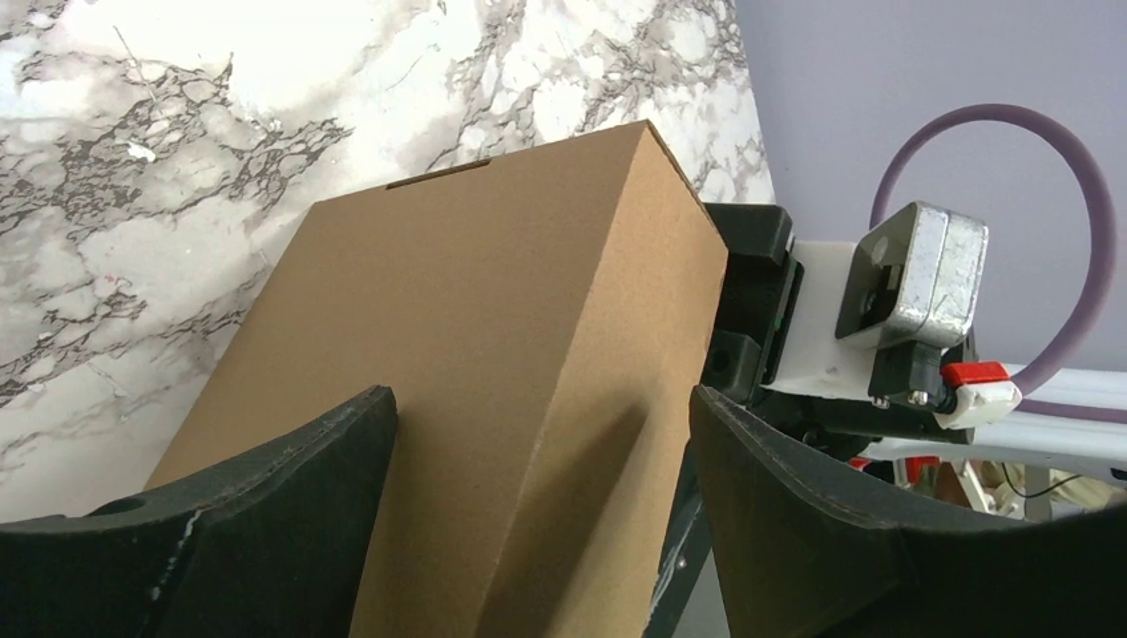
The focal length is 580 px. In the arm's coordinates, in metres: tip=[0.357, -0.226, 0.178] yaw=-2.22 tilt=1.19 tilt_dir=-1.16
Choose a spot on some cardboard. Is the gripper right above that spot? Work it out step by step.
Cardboard: at (499, 285)
Spot straight below the gripper: (540, 398)
Offset right in the image ≈ -0.005 m
Offset up in the image ≈ 0.030 m
Image right, in the arm's axes = (cos(yaw), sin(yaw)) = (cos(-2.22), sin(-2.22)) = (-0.605, -0.797)
Image up, in the arm's axes = (-sin(yaw), cos(yaw)) = (0.797, -0.605)
Move = offset right × image right + offset up × image up = -0.005 × (-0.605, -0.797) + 0.030 × (0.797, -0.605) = (0.027, -0.014) m
Goal = tip + move = (0.357, -0.226) + (0.027, -0.014) = (0.384, -0.240) m
Length of the move = √(0.027² + (-0.014)²) = 0.030 m
Lined up (within 0.02 m)? 0.030 ≥ 0.02, so no
